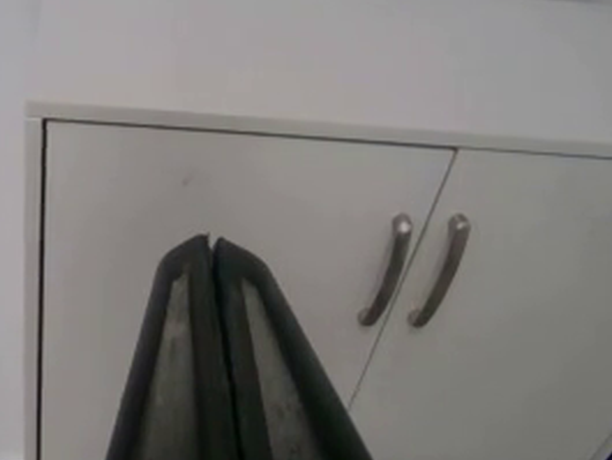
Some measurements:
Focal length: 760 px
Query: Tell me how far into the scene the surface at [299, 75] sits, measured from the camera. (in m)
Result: 0.401 m
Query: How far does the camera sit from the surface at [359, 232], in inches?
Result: 15.9 in
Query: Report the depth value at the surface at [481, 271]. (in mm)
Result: 445 mm
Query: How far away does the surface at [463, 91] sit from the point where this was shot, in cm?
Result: 42.8 cm
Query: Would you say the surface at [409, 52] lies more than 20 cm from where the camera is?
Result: Yes
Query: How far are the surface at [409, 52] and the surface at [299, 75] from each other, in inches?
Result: 3.5 in
